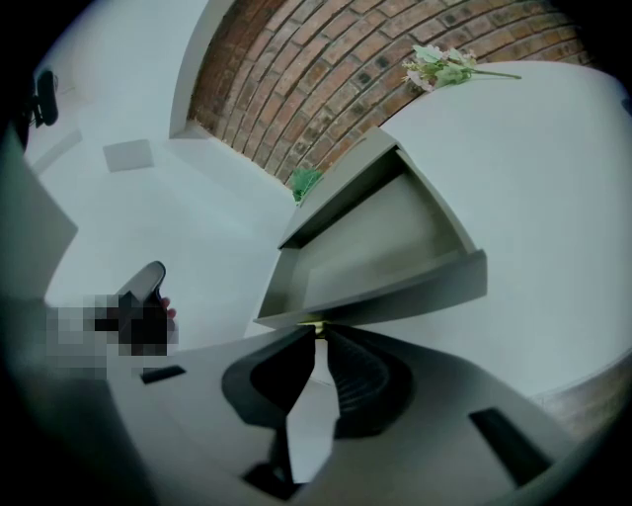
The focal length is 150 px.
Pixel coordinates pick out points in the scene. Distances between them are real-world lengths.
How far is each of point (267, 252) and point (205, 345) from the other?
1.380ft

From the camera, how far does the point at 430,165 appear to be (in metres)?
0.137

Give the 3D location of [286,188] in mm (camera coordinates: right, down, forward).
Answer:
(-161, -295, 652)

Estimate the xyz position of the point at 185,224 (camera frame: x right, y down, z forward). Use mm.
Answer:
(-540, -106, 462)

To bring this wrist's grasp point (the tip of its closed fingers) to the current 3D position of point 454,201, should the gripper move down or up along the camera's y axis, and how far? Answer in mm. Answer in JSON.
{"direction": "up", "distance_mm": 95}

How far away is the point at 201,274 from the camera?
0.456m

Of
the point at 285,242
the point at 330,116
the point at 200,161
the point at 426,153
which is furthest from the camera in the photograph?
the point at 200,161

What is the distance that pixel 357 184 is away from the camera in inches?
6.15

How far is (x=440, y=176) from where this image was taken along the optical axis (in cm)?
11.7

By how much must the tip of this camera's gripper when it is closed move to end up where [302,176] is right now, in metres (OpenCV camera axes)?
(-0.060, -0.321, 0.388)

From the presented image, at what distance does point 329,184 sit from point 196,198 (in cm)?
57.5

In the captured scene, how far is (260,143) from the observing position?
0.503 meters

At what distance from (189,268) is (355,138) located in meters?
0.746

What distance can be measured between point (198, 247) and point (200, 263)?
0.064 meters

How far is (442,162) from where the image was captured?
0.122 m

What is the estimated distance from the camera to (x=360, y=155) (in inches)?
6.70

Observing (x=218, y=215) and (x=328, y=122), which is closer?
(x=328, y=122)

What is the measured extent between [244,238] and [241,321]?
1.061 feet

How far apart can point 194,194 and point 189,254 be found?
238 mm

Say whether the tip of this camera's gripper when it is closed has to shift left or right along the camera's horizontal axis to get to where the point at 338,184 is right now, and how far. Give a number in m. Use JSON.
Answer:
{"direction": "right", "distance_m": 0.028}

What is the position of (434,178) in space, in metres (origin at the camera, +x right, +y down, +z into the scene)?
(0.118, -0.076, 0.124)

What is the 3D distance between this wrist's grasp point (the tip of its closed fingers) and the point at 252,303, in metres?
0.524

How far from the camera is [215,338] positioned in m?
0.410

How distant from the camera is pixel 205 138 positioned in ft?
1.525

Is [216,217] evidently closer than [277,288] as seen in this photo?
No

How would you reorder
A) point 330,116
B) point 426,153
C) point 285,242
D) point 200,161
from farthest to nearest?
point 200,161 → point 330,116 → point 285,242 → point 426,153
